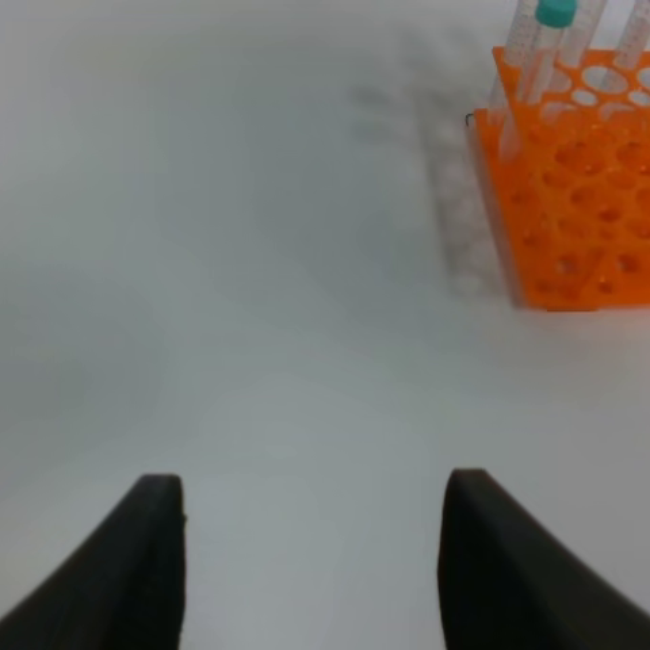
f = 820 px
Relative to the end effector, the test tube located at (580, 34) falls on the right.
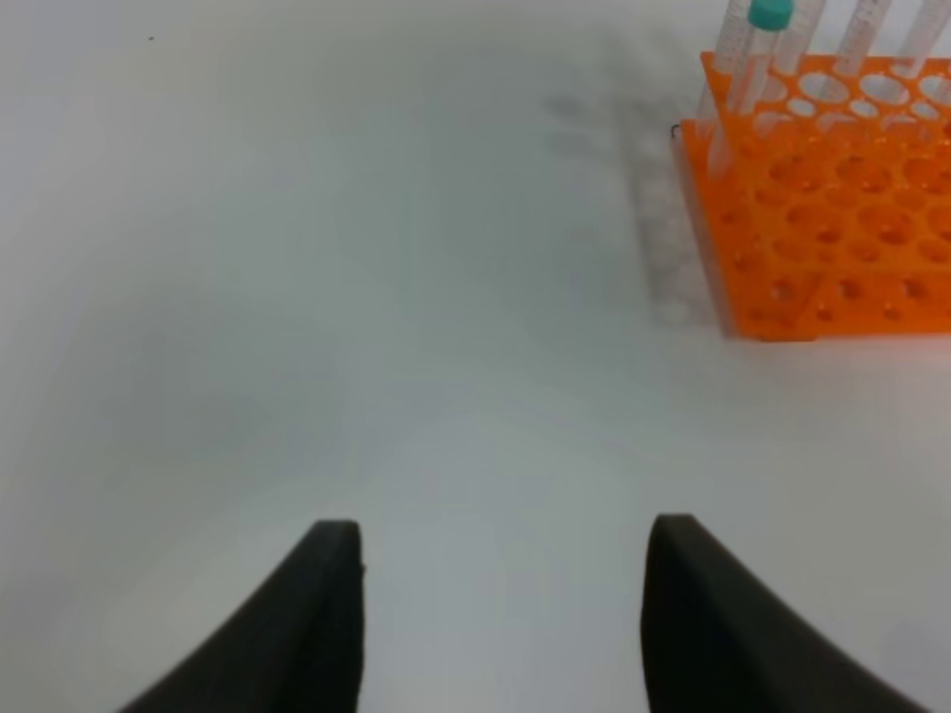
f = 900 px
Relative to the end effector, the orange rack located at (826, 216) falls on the right.
